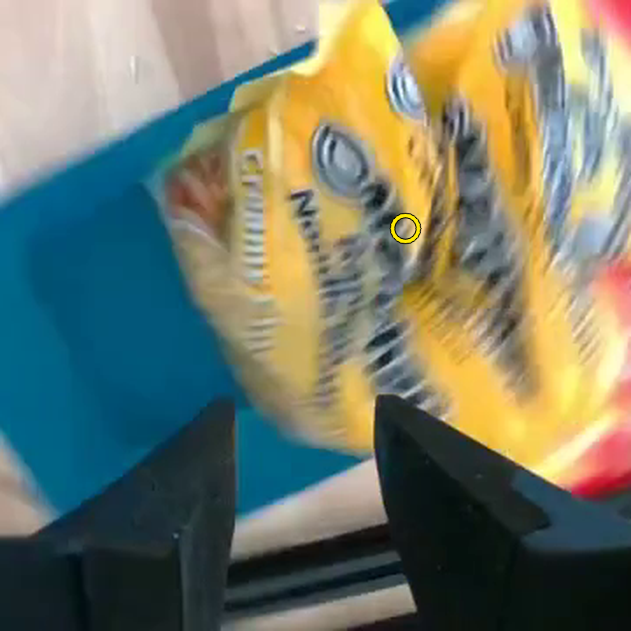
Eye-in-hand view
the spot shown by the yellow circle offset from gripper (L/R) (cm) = 2.7 to the right
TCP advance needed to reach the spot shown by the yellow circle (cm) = 4.7
